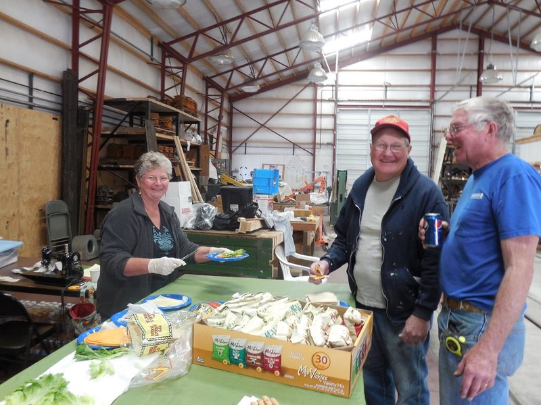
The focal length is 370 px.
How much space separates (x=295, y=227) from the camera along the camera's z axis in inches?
202

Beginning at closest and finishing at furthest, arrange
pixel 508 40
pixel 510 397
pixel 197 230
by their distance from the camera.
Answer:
1. pixel 510 397
2. pixel 197 230
3. pixel 508 40

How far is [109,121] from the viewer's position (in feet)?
23.4

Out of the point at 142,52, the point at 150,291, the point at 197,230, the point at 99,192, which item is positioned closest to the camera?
the point at 150,291

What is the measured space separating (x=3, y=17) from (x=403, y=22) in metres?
10.9

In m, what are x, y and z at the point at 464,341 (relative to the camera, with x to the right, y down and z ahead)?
(0.71, 0.51, 1.35)

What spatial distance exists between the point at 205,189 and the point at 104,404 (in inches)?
292

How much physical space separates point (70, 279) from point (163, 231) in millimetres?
917

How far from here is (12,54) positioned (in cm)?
494

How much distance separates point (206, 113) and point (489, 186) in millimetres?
11735

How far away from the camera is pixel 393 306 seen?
171 cm

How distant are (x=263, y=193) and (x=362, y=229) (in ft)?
9.92

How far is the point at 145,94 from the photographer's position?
859 centimetres

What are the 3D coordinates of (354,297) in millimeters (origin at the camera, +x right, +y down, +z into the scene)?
(447, 508, 1983)

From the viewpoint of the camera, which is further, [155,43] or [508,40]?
[508,40]

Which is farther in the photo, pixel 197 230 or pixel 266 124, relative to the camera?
pixel 266 124

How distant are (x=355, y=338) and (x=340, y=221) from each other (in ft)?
3.01

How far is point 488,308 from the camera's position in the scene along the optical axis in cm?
132

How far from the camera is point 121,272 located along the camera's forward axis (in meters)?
1.94

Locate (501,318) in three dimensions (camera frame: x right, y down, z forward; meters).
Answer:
(0.76, 0.38, 1.21)

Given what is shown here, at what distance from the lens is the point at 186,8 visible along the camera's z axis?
305 inches

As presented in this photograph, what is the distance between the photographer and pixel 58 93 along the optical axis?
578 cm

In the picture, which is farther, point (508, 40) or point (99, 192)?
point (508, 40)
